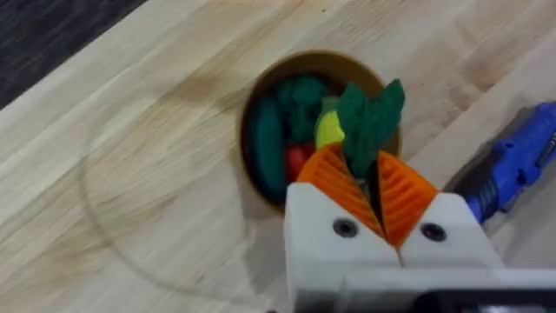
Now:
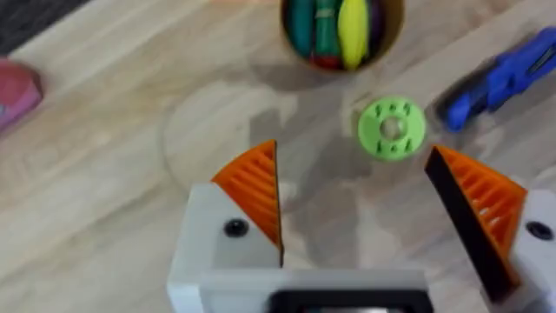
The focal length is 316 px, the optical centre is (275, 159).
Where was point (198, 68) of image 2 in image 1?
[132, 208]
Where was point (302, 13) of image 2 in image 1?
[265, 139]
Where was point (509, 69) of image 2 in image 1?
[520, 163]
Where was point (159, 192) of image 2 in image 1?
out of view
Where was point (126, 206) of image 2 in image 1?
out of view
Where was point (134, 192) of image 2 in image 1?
out of view
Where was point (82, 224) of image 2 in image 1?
out of view
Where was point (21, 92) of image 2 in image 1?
out of view
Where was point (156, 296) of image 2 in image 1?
out of view
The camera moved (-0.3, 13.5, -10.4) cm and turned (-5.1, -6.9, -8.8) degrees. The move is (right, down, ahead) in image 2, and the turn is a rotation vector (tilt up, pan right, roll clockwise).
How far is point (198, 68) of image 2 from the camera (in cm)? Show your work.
Same point in image 1: (132, 208)
Lens distortion: small
Corrected for the turn = (132, 208) rotated by (5.1, 6.9, 8.8) degrees = (173, 160)
Parallax in y = 160 − 68 = 92 px
Pixels from centre = 160 − 159 = 1 px
Depth = (focal length × move down − pixels from centre × move ahead) ÷ parallax = (316 × 13.5 − 1 × (-10.4)) ÷ 92 = (4266 − (-10.4)) ÷ 92 = 4276.4 ÷ 92 = 46.5 cm
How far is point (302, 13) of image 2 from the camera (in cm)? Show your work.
Same point in image 1: (265, 139)
Lens distortion: small
Corrected for the turn = (265, 139) rotated by (5.1, 6.9, 8.8) degrees = (309, 112)
Parallax in y = 112 − 13 = 99 px
Pixels from centre = 112 − 159 = -47 px
Depth = (focal length × move down − pixels from centre × move ahead) ÷ parallax = (316 × 13.5 − (-47) × (-10.4)) ÷ 99 = (4266 − 488.8) ÷ 99 = 3777.2 ÷ 99 = 38.2 cm
